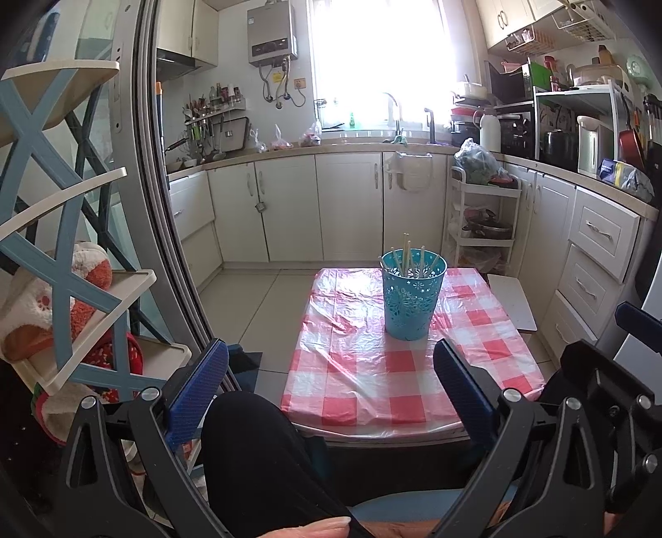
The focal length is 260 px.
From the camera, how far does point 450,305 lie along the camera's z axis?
58.5cm

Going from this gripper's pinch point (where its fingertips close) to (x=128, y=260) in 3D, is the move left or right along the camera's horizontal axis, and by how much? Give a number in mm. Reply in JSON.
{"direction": "left", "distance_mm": 327}

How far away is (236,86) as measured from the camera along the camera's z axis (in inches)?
60.85

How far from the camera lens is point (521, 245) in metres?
1.059

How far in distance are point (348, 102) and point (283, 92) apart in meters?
0.509

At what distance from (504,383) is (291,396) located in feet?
1.271

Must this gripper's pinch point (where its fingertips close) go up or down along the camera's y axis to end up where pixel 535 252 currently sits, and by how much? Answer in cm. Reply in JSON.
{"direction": "up", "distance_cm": 11.4}

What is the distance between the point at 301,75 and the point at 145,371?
79.06 inches

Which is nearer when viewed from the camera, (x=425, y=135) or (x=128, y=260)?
(x=128, y=260)

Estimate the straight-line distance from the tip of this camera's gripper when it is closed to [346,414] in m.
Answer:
0.299

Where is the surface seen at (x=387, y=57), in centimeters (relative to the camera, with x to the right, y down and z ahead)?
(44.2, -160.8, 140.4)

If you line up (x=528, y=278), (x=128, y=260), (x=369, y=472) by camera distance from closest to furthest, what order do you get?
(x=128, y=260)
(x=369, y=472)
(x=528, y=278)

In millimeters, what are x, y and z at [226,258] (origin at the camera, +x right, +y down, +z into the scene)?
(-726, -75, 1713)

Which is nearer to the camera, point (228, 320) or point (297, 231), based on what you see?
point (228, 320)

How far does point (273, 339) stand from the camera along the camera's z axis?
1134 millimetres

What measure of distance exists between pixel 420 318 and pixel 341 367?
17.8 centimetres

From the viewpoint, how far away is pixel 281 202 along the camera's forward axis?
1470 millimetres

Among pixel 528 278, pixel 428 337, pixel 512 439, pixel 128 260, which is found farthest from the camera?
pixel 528 278

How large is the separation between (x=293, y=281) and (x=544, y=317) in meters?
1.416

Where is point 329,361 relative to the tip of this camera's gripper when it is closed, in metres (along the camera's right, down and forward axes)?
(0.001, 0.143, 0.333)

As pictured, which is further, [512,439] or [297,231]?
[297,231]

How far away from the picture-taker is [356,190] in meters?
1.377

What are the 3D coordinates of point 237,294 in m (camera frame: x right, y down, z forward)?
(-0.560, 0.156, 1.483)

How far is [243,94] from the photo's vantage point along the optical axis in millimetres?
1582

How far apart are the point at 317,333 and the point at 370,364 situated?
139mm

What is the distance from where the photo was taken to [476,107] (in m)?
1.158

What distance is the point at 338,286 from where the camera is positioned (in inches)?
27.59
